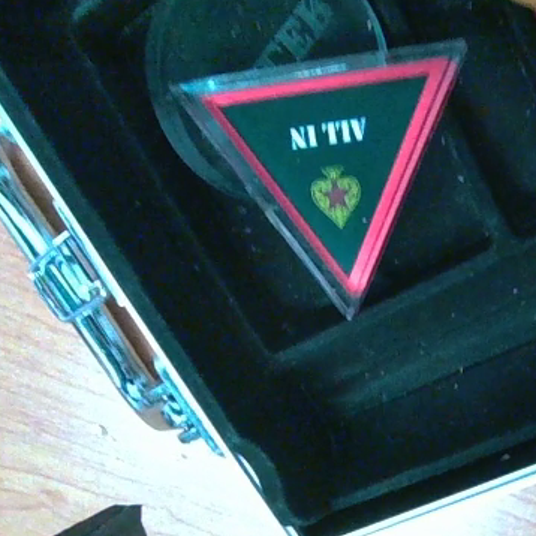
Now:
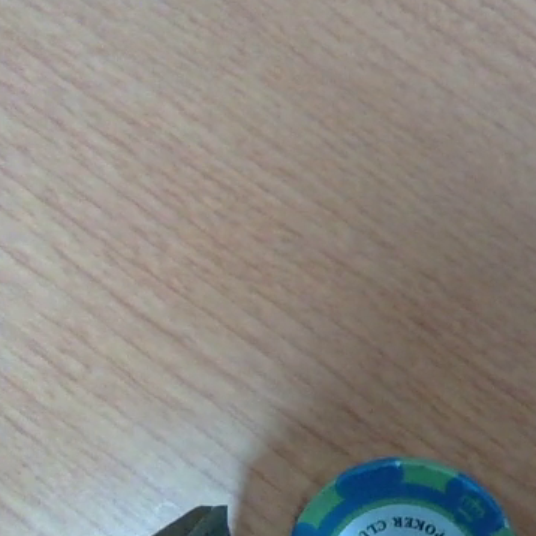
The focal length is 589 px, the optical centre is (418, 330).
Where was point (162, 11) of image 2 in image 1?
out of view
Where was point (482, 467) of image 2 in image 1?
out of view
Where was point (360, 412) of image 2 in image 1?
out of view
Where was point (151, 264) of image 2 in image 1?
out of view
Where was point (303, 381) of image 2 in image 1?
out of view
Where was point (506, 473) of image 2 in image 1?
out of view
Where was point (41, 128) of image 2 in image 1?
out of view
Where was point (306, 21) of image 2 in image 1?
out of view
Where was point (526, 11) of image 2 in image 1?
out of view
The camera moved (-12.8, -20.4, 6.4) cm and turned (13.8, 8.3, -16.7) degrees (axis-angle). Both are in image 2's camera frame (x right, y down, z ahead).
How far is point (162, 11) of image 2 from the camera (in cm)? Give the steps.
In image 1: out of view, so can't triangulate
Depth by eye ≈ 9.8 cm
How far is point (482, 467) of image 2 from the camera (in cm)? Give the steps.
In image 1: out of view, so can't triangulate
Depth by eye ≈ 9.8 cm
